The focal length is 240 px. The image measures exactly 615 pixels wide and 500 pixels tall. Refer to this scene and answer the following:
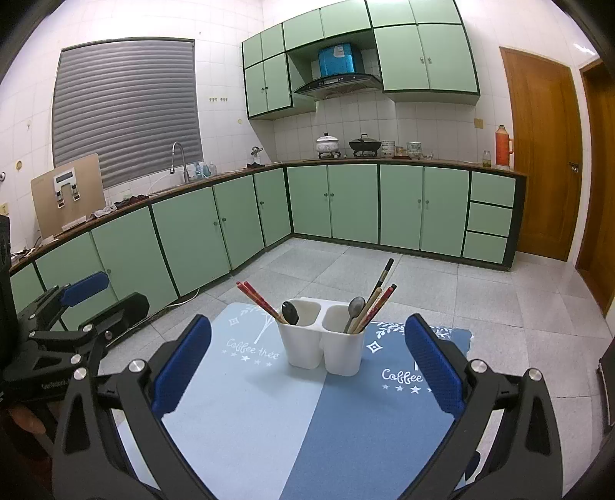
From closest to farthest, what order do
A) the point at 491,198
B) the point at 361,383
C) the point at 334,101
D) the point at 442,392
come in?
the point at 442,392 < the point at 361,383 < the point at 491,198 < the point at 334,101

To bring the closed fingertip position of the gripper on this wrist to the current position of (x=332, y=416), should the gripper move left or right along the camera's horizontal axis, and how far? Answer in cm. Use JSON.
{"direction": "right", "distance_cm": 3.8}

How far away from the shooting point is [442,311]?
119.1 cm

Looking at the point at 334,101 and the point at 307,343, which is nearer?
the point at 307,343

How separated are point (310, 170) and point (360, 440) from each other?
81.83 inches

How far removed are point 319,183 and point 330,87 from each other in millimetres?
928

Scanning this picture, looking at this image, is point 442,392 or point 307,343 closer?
point 442,392

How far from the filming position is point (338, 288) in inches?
61.82

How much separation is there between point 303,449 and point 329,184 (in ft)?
6.52

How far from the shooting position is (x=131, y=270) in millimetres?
1164

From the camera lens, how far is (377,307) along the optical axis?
29.6 cm

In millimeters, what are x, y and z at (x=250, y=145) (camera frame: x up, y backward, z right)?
(1199, -2436, -665)

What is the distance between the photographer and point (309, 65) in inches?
80.19

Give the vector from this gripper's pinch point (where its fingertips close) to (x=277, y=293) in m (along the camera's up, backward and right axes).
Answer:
(-0.249, -1.449, -0.213)

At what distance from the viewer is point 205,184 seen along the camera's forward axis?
4.935 feet

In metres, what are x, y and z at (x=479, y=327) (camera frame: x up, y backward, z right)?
(-0.422, -0.999, 0.947)

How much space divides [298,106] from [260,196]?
1028 millimetres

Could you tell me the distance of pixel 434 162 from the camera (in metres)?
1.46

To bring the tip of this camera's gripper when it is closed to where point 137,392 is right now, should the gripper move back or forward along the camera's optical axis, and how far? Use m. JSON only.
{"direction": "back", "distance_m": 0.076}

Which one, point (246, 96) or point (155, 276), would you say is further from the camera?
point (246, 96)

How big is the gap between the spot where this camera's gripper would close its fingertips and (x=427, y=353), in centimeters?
6.6

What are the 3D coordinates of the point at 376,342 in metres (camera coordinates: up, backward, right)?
(-0.193, -0.458, 0.143)

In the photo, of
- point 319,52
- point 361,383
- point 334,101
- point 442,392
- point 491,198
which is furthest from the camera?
point 334,101

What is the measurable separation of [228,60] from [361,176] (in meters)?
2.00

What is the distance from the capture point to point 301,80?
6.551ft

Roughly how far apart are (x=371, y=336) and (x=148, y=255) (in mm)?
1403

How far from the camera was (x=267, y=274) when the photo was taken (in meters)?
1.83
